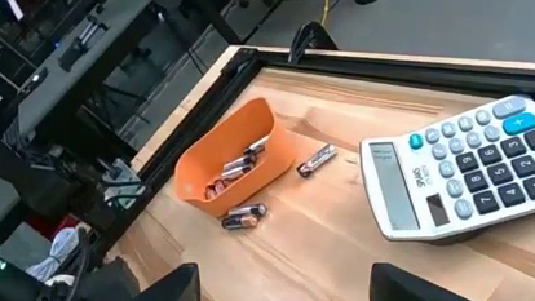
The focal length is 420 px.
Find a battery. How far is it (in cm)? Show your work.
Location: (326, 154)
Opposite edges: (299, 174), (335, 146)
Size in pixels = sqrt((335 - 299)^2 + (174 - 146)^2) = 46 px
Physical size ≈ 5.1 cm
Distance from the camera = focal length * physical size / size in pixels = 420 * 5.1 / 46 = 46.6 cm
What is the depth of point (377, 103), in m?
0.480
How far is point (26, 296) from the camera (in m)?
0.346
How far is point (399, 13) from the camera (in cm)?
218.0
